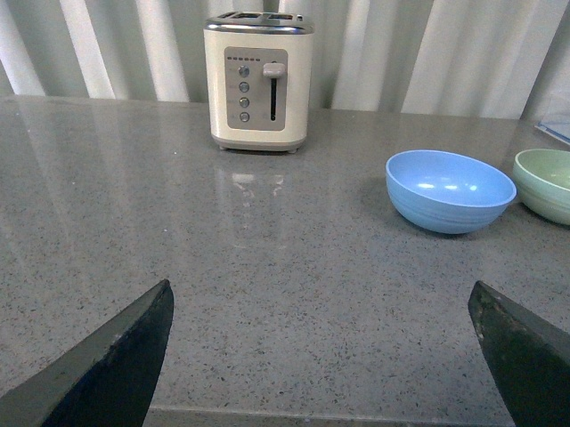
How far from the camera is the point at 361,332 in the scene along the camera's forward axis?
272 mm

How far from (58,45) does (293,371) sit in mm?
864

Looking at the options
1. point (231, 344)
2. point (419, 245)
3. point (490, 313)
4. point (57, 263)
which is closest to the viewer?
point (490, 313)

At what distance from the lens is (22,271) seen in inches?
12.47

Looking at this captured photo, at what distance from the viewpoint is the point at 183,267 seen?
329mm

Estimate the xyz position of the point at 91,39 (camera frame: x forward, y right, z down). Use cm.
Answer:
(72.0, -39.6, -36.7)

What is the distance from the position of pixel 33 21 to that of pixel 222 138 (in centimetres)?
55.2

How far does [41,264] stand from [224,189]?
0.711 ft

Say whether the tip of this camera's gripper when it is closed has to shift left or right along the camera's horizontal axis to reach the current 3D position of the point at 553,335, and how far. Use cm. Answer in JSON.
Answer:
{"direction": "right", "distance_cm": 5.0}

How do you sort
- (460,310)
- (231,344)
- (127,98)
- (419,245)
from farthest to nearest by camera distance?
(127,98) → (419,245) → (460,310) → (231,344)

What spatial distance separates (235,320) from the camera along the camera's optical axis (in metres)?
0.277

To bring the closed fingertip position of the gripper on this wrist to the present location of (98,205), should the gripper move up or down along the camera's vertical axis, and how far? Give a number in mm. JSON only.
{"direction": "up", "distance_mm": 38}

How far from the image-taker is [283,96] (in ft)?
1.612

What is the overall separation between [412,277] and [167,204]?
28.7cm

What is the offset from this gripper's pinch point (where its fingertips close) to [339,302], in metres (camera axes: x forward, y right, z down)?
(0.196, 0.037, 0.048)

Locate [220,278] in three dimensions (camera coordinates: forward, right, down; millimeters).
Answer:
(318, -57, 54)

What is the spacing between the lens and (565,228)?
0.410 m

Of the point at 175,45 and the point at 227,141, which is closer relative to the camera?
the point at 227,141

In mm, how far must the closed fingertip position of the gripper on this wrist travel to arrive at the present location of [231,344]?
178

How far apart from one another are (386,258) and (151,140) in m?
0.451

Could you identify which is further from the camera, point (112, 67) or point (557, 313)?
point (112, 67)

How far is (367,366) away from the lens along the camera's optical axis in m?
0.246

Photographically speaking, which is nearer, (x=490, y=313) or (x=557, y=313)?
(x=490, y=313)

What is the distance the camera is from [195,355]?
0.819 ft

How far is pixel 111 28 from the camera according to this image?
0.732 meters

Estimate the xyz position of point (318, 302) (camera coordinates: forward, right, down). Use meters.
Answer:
(0.297, 0.028, 0.070)

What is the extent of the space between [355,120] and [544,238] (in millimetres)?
443
